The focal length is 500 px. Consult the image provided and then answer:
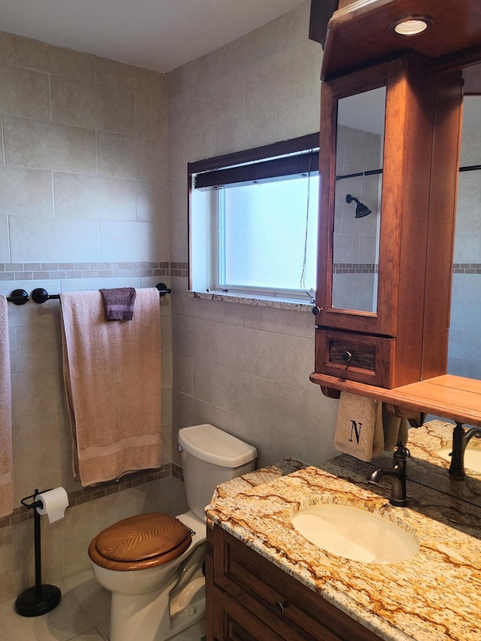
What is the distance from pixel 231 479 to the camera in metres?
1.91

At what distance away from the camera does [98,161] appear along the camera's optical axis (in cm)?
235

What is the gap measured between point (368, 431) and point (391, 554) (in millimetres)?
331

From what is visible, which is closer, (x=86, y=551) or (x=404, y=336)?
(x=404, y=336)

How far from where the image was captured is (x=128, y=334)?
241cm

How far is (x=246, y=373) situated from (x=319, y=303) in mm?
816

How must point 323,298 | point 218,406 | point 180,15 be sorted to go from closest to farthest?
point 323,298 → point 180,15 → point 218,406

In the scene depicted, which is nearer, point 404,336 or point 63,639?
point 404,336

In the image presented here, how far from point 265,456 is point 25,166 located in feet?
5.28

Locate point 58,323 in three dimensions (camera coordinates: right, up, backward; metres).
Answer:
(-0.83, -0.01, -2.29)

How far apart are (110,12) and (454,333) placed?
1689mm

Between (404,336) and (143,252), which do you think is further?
(143,252)

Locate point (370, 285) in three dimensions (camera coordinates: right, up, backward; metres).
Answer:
(0.34, 0.09, -1.33)

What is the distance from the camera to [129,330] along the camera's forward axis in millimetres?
2416

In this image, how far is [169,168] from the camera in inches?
102

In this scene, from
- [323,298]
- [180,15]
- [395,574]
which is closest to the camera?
[395,574]

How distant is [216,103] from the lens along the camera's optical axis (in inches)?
88.3

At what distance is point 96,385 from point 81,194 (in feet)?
2.90

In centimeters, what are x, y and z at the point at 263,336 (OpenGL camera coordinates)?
(10, -6, -210)

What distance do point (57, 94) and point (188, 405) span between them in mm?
1580

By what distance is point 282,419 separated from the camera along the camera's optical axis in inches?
80.6

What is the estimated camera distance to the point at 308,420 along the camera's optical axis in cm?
194

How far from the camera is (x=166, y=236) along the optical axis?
8.62ft
